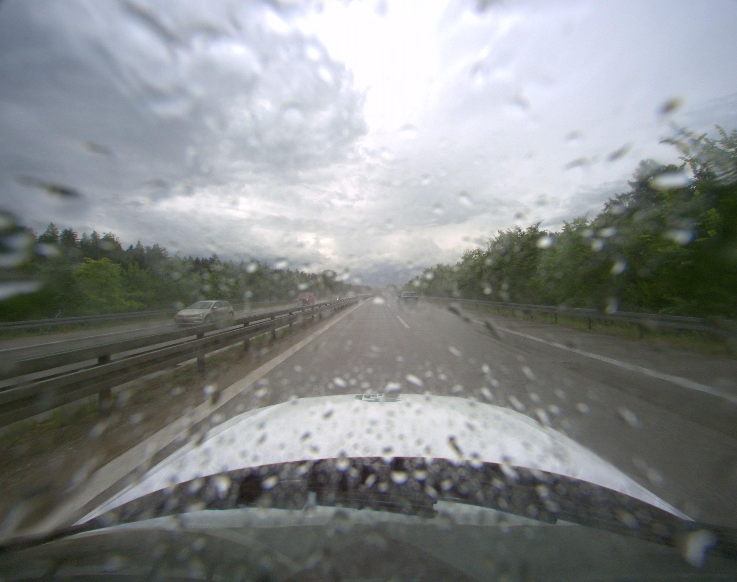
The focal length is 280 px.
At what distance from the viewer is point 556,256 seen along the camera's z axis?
15458 millimetres

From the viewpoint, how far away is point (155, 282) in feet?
81.5

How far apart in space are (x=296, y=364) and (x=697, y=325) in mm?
9805

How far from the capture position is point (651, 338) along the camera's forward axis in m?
7.87

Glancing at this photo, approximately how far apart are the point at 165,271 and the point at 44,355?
29772mm

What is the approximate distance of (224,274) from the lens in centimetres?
3459

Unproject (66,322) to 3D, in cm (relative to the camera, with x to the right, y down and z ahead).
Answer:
(-1589, 170, 1428)

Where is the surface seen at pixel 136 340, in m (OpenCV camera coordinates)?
(-3.57, 0.76, 4.14)

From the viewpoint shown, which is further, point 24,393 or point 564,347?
point 564,347

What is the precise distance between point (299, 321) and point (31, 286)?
49.0 feet

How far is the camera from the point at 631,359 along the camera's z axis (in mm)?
5540

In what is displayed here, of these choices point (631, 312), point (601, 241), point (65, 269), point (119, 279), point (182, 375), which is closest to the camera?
point (182, 375)

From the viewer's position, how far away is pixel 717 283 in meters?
8.81

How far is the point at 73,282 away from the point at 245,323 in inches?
710

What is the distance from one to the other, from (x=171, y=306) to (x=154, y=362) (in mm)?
26503

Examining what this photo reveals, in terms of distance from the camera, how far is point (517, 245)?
68.9ft

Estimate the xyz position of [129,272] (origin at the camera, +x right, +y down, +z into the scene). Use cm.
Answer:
(-1877, -129, 2121)

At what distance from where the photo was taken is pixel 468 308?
76.5 ft

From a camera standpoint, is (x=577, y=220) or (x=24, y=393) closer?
(x=24, y=393)

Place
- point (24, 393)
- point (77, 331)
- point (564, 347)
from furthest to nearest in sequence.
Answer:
1. point (77, 331)
2. point (564, 347)
3. point (24, 393)

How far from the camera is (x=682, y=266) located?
9.91m

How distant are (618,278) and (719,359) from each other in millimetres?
7559
